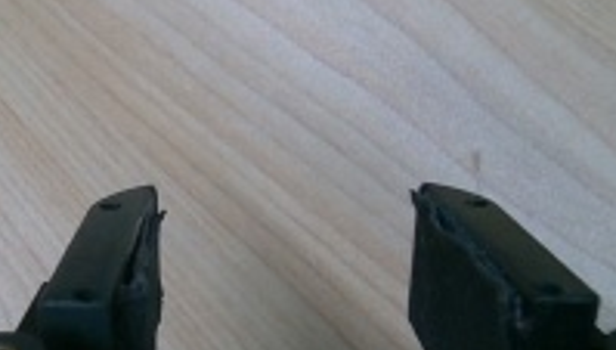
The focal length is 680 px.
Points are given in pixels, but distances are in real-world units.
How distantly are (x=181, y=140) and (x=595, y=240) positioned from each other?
0.300ft

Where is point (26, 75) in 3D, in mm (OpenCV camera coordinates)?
(-69, -24, 159)

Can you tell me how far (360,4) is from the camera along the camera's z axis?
0.164m

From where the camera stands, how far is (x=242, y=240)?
14.7 centimetres

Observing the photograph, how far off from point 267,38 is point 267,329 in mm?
68

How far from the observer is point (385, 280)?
144 millimetres

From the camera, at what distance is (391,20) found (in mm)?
162

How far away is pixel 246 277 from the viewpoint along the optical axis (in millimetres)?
144

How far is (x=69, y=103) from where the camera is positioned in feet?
0.515

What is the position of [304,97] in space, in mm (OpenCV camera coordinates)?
(-1, -18, 157)

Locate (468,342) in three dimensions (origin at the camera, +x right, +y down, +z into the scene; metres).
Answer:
(0.019, 0.020, 0.083)

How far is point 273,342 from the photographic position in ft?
0.459

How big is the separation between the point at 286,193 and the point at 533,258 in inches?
3.05

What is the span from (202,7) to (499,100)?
0.239 ft

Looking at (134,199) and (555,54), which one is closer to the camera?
(134,199)

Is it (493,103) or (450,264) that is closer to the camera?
(450,264)

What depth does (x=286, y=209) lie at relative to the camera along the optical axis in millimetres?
149

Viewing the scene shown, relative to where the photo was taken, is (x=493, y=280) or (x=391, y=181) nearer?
(x=493, y=280)

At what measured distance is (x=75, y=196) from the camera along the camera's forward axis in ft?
0.492

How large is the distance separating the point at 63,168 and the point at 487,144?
0.096 meters
